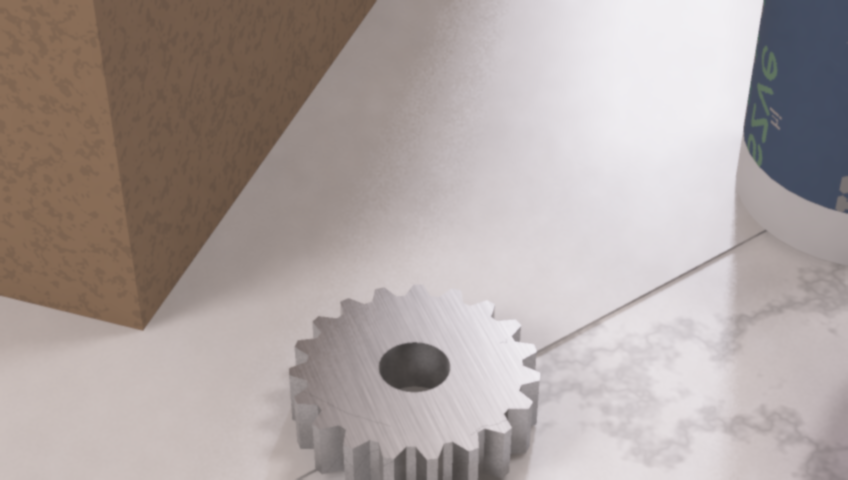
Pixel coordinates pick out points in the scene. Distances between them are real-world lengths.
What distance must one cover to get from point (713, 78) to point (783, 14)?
8.3 cm

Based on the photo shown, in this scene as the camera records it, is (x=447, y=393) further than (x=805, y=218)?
No

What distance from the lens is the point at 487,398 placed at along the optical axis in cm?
32.2

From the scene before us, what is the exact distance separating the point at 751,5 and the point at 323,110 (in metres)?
0.136

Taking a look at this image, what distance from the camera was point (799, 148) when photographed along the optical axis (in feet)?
1.196

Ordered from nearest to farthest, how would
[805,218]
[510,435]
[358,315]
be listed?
[510,435]
[358,315]
[805,218]

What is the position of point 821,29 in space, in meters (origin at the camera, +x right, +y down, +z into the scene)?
(0.087, -0.046, 0.344)

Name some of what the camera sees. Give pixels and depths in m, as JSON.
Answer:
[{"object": "gear", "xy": [414, 354], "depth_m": 0.338}]

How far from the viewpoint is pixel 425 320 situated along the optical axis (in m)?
0.341

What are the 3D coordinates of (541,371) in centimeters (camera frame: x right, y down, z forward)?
(2.6, 2.9, 34.9)

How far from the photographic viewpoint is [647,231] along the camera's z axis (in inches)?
15.17

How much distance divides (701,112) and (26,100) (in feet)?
0.609

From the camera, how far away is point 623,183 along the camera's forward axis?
0.400 metres

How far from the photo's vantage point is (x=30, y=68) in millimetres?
319

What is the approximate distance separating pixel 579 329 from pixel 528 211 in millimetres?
44

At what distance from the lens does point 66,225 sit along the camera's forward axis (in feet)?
1.129

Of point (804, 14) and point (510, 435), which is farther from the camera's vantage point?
point (804, 14)

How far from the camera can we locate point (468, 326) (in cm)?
33.9
